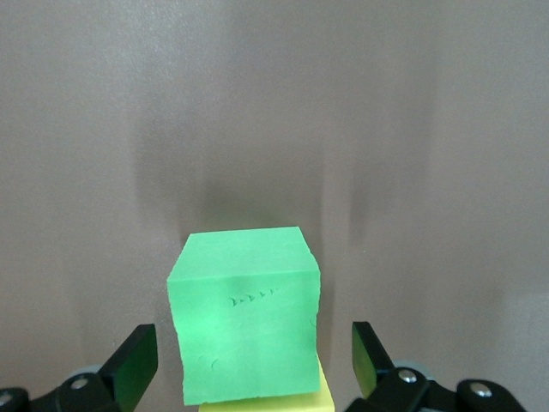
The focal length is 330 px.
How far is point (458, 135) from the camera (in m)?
0.19
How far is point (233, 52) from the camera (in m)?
0.17
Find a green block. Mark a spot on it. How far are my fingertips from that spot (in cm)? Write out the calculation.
Where the fingertips would meet: pixel (254, 328), depth ≈ 16.4 cm
Green block: pixel (244, 287), depth ≈ 12.7 cm
Forward = object depth - fingertip depth = 12.7 - 16.4 = -3.7 cm
Right of the fingertips ≈ -0.1 cm
Down from the fingertips ≈ -2.9 cm
Distance = sqrt(forward^2 + right^2 + down^2) = sqrt((-3.7)^2 + (-0.1)^2 + (-2.9)^2) = 4.7 cm
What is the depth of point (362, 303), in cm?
20.7
